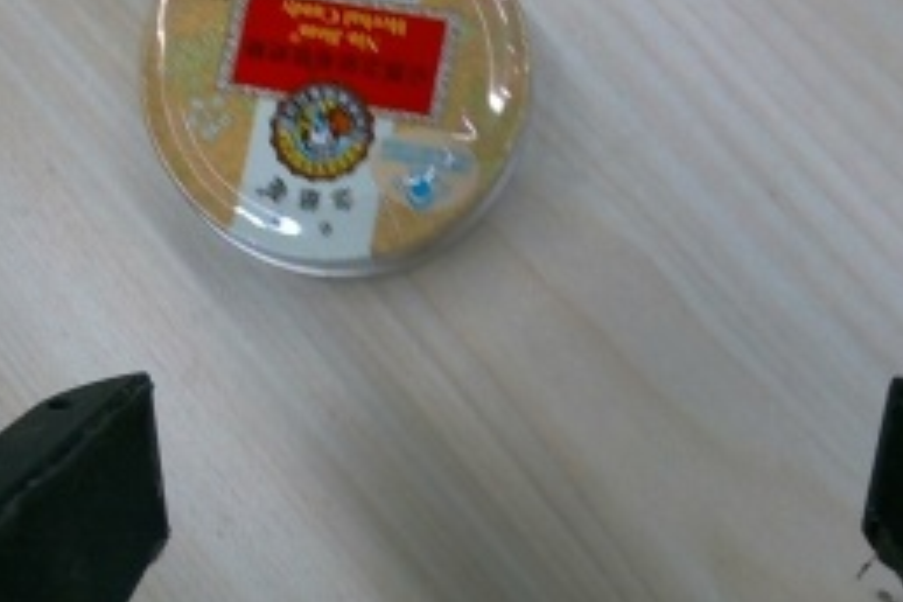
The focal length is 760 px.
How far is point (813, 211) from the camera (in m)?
0.150
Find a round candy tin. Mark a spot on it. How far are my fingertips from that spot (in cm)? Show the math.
Where the fingertips would meet: at (507, 400), depth ≈ 11.2 cm
Round candy tin: at (337, 57), depth ≈ 15.9 cm
Ahead = object depth - fingertip depth = 15.9 - 11.2 = 4.7 cm
Right of the fingertips ≈ -3.2 cm
Down from the fingertips ≈ -6.9 cm
Total distance = sqrt(ahead^2 + right^2 + down^2) = sqrt(4.7^2 + (-3.2)^2 + (-6.9)^2) = 8.9 cm
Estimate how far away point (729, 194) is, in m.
0.152
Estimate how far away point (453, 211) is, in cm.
15.5
